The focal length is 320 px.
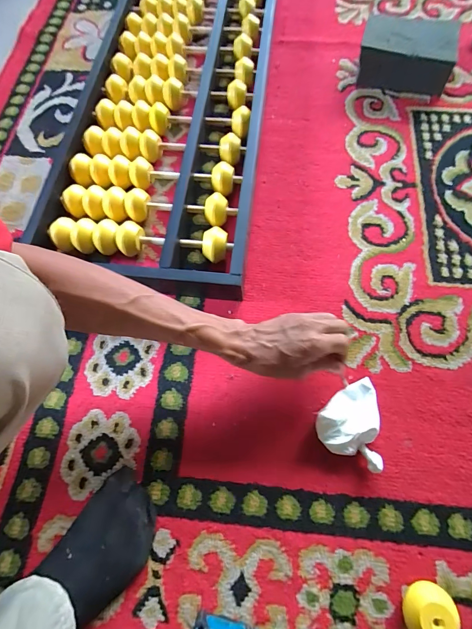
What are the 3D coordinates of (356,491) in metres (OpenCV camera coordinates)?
(0.136, 0.199, 0.370)

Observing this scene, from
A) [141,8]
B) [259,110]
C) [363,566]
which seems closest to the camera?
[363,566]

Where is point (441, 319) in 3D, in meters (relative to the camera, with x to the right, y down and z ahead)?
(0.276, 0.006, 0.428)

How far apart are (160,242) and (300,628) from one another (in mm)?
470

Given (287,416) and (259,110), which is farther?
(259,110)

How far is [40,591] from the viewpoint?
292 millimetres

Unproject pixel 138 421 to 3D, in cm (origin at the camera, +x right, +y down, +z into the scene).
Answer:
(-12.0, 13.1, 41.0)

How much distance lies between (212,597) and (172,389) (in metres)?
0.218

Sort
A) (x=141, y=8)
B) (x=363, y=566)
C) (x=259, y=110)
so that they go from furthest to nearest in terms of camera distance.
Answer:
(x=141, y=8) → (x=259, y=110) → (x=363, y=566)

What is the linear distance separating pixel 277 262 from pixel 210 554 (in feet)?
1.193

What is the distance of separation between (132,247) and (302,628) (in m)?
0.478

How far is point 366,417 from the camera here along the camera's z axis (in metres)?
0.374

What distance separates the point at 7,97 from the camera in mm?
635

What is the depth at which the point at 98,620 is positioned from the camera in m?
0.346

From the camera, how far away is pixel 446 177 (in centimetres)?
49.8

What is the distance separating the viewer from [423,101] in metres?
0.546

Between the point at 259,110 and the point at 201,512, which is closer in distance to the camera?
the point at 201,512

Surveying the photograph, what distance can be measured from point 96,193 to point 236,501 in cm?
45.8

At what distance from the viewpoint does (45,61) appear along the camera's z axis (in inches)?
26.37

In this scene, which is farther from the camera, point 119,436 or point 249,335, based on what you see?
point 119,436

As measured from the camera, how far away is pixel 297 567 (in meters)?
0.351

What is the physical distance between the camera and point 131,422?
1.346 feet

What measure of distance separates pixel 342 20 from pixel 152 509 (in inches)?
36.07
